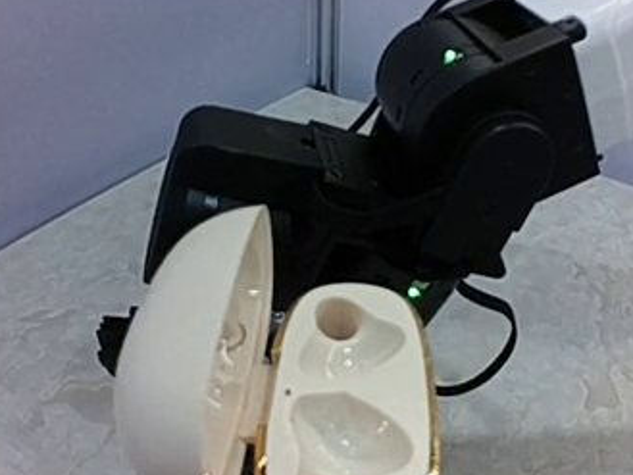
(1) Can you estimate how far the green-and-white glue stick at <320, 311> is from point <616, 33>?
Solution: This image doesn't seem to have a green-and-white glue stick in it.
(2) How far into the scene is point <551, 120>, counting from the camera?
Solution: Looks like 20.9 cm.
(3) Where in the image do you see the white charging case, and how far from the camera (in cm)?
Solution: <351, 433>, 8.1 cm
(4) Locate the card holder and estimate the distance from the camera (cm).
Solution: I can't tell, because I don't see any card holder.
